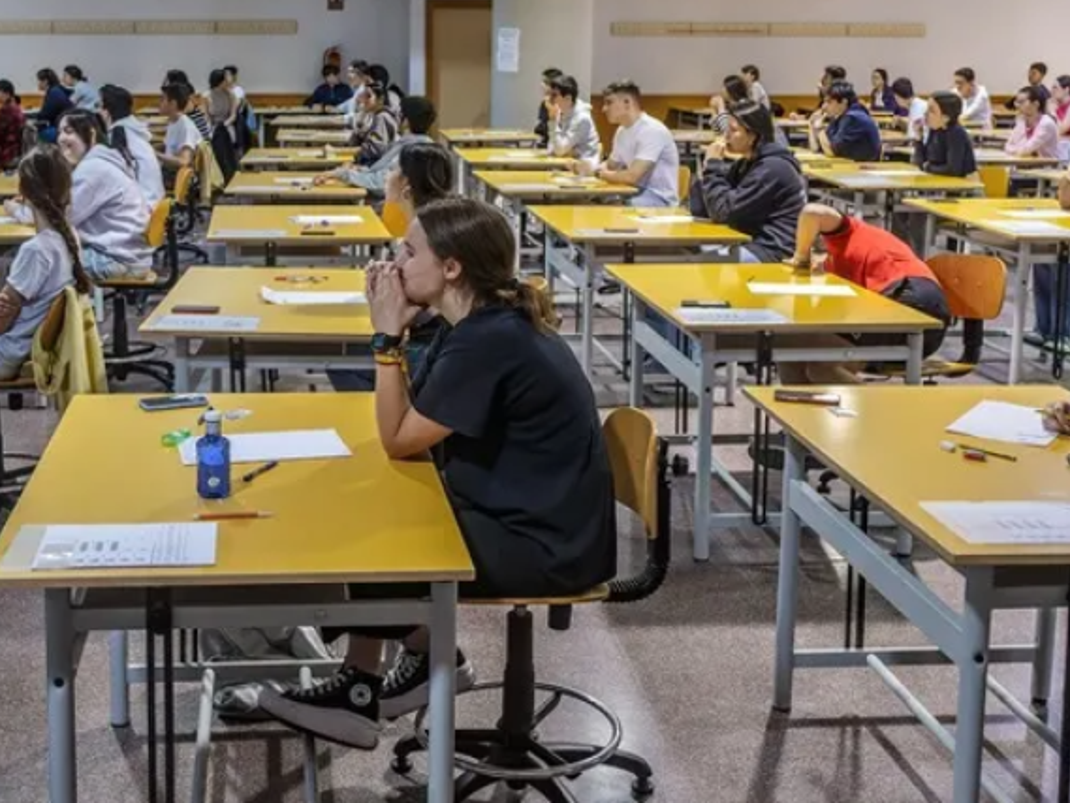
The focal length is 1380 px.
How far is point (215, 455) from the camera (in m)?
2.617
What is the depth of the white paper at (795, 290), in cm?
478.7
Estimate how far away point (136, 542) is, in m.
2.334
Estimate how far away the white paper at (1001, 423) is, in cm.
313.3
